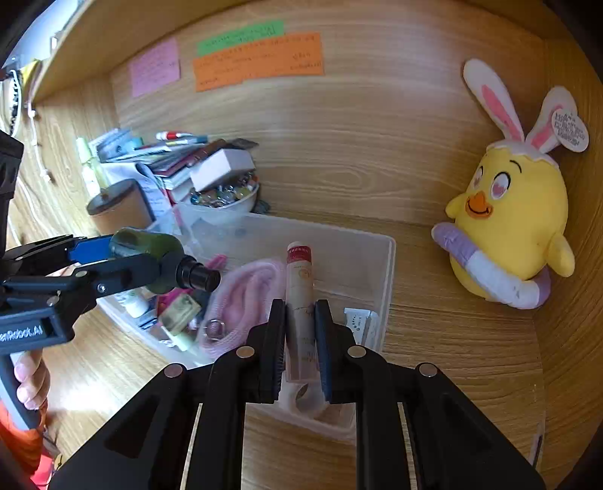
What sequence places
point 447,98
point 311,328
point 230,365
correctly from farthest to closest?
point 447,98 → point 311,328 → point 230,365

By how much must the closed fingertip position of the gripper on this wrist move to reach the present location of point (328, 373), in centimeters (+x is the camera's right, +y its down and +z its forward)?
(1.0, 0.6, -5.8)

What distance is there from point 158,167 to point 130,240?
19.6cm

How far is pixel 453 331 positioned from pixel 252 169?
0.347 meters

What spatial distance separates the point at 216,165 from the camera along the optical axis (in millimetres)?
288

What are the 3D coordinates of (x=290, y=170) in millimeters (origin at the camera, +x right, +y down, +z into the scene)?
(-11, -120, 339)

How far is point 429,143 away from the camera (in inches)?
9.59

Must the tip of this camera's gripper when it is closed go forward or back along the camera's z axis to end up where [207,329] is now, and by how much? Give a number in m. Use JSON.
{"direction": "forward", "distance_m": 0.033}

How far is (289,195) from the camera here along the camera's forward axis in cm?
36.4

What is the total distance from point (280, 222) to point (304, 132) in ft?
0.513

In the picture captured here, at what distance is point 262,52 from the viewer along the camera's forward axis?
22.7cm

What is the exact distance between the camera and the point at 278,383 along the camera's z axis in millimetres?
70

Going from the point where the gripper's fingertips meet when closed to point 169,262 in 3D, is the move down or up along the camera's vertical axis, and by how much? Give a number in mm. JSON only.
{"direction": "up", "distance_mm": 29}

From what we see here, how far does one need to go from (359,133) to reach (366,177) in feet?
0.210

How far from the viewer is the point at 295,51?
21.9 centimetres

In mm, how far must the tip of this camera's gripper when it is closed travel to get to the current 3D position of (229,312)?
77

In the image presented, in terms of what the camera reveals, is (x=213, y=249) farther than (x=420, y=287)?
Yes

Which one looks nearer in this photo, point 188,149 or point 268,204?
point 188,149

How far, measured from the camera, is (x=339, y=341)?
87 mm

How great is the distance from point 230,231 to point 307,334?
0.182 meters

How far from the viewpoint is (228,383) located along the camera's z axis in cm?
6.2

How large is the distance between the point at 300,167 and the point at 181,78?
0.264m

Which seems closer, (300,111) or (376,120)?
(376,120)

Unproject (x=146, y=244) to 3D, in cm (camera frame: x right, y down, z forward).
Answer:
(-9.7, -0.4, 12.7)

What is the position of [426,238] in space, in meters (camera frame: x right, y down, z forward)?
(0.187, -0.018, 0.299)

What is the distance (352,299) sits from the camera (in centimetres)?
23.3

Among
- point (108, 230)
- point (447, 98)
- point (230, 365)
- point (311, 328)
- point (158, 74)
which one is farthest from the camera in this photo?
point (158, 74)
